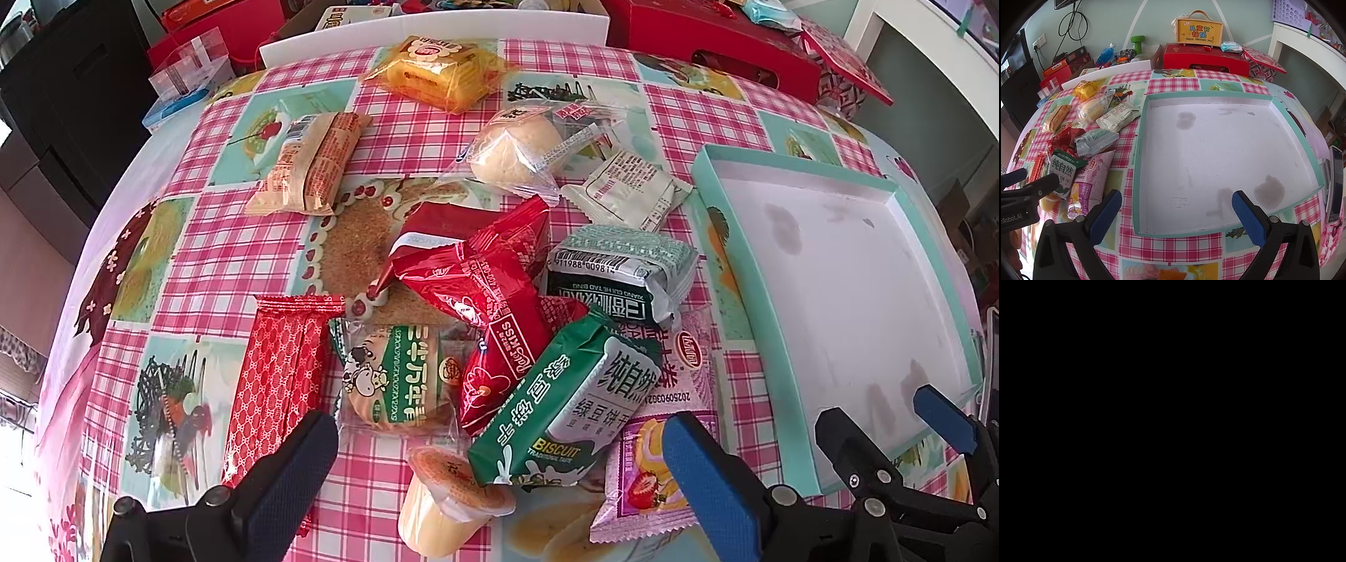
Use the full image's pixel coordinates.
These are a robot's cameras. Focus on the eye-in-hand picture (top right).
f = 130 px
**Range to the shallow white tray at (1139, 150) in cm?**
17.1

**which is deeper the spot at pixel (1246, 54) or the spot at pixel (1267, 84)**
spot at pixel (1246, 54)

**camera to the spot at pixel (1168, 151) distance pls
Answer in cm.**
19.2

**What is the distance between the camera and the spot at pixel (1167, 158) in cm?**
18.6

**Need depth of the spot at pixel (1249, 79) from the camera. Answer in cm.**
30.8

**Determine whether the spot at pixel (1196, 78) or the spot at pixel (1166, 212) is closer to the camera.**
spot at pixel (1166, 212)

